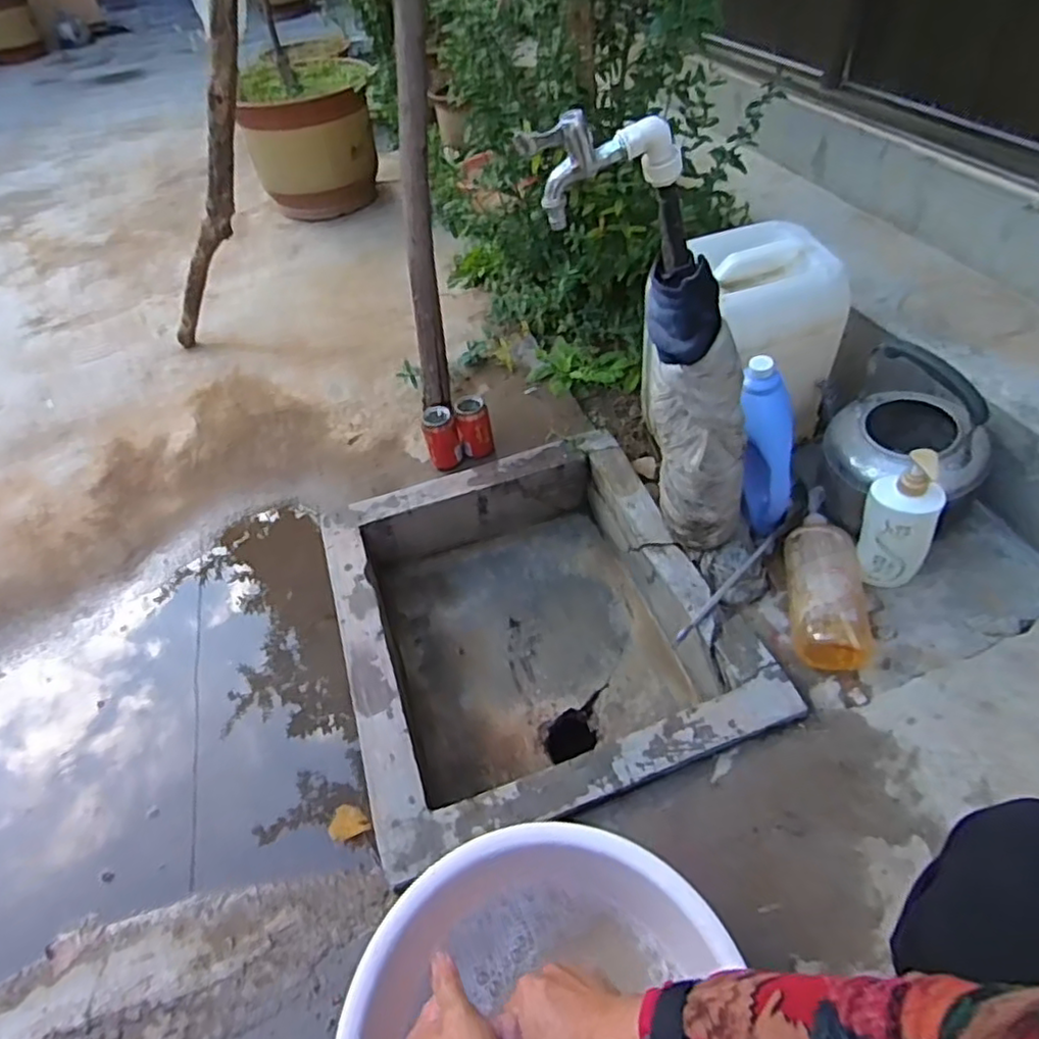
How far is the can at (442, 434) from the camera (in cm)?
130.5
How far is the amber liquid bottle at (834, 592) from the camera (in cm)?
102.2
